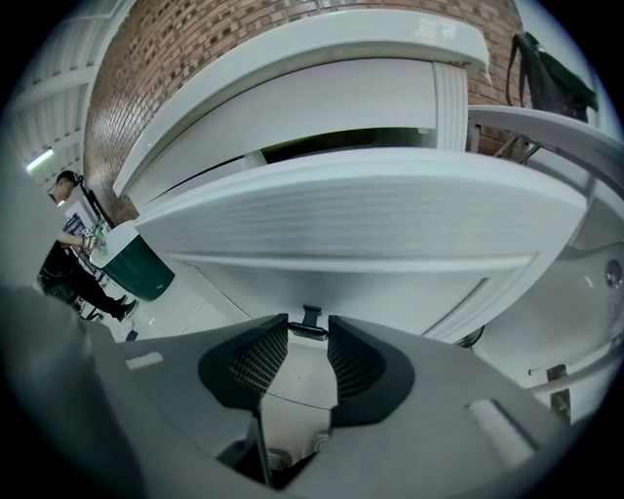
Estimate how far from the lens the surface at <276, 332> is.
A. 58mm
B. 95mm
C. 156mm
B
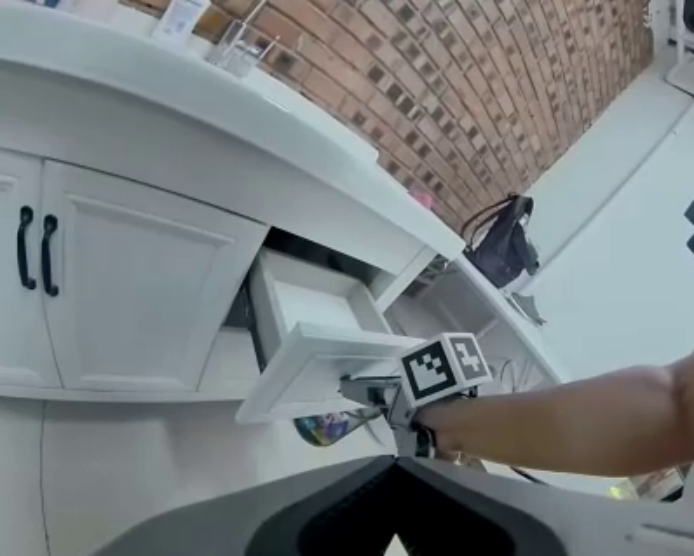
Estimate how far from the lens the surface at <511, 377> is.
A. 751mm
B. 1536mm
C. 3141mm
A
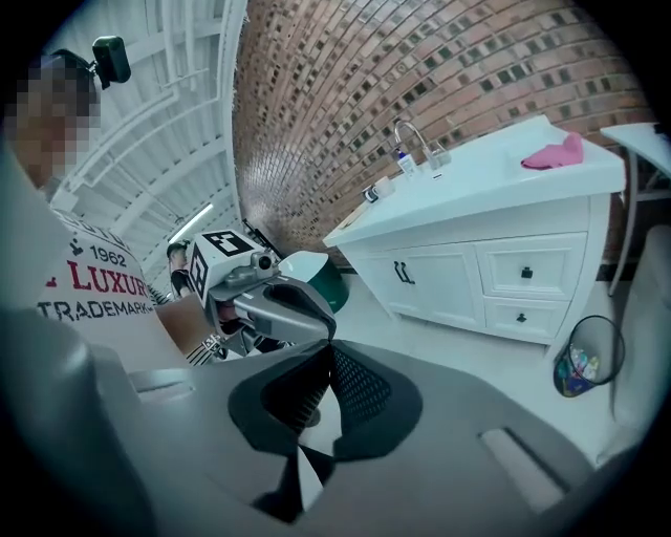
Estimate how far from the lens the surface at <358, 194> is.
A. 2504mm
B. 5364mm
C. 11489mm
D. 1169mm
D
